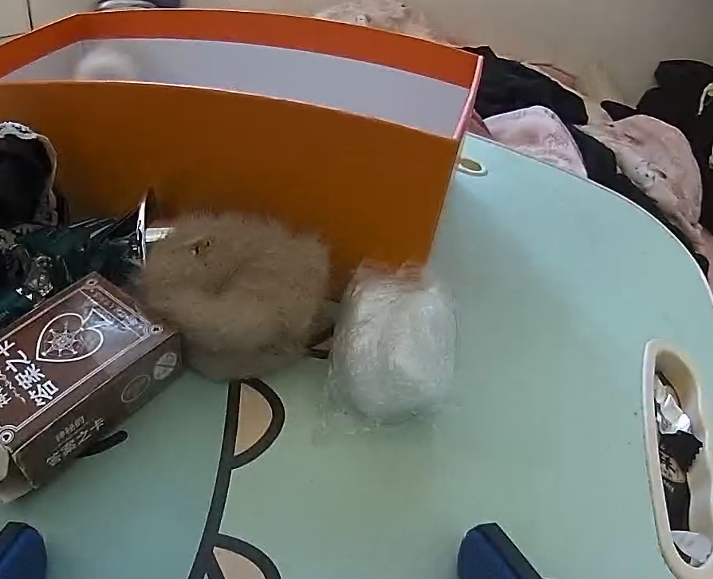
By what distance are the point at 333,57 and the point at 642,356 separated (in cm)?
18.6

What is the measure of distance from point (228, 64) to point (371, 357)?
192 mm

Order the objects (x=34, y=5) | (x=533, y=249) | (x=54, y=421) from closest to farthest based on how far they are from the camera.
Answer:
(x=54, y=421), (x=533, y=249), (x=34, y=5)

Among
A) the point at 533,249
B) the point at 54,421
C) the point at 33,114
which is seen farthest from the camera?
the point at 533,249

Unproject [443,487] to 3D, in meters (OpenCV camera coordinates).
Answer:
(0.024, 0.050, 0.121)

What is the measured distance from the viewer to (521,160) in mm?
288

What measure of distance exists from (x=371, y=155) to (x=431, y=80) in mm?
117

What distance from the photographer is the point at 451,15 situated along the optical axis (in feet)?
3.847

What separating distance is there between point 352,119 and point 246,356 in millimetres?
68

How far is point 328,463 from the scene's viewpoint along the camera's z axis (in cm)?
12.0

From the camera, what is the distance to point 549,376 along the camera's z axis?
0.512 feet

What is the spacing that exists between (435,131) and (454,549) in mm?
179

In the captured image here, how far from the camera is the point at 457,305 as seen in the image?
172mm

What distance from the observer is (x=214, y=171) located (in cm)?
13.9

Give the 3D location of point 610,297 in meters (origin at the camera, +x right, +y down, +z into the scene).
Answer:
(0.113, -0.002, 0.199)

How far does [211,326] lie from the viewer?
12.1 cm

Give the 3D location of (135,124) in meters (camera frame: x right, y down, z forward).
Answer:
(-0.063, -0.053, 0.135)

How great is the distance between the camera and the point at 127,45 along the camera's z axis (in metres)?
0.238

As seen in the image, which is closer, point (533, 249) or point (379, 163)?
point (379, 163)

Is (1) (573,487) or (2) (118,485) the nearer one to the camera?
(2) (118,485)

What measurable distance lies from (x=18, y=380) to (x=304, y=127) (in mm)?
96

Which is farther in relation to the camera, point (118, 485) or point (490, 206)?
point (490, 206)

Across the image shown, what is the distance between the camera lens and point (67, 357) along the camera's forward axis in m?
0.108
